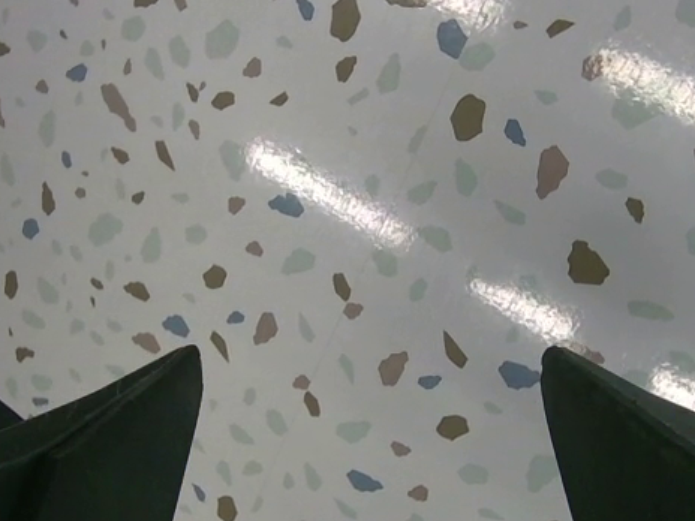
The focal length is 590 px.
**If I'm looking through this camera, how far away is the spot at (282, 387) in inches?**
In this image, the depth of the spot at (282, 387) is roughly 12.2 inches.

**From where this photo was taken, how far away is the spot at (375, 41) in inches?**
The distance between the lens and the spot at (375, 41) is 10.2 inches.

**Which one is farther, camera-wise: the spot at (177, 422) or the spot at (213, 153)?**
Between the spot at (177, 422) and the spot at (213, 153), the greater distance from the camera belongs to the spot at (213, 153).

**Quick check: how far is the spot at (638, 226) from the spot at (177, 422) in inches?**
The 3D distance between the spot at (638, 226) and the spot at (177, 422) comes to 7.2 inches.

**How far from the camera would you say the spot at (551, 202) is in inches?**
From the viewpoint of this photo, the spot at (551, 202) is 9.3 inches away.

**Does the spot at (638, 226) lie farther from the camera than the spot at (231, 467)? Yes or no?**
no

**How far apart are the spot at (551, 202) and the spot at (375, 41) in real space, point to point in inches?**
The actual distance between the spot at (551, 202) and the spot at (375, 41) is close to 4.0 inches.

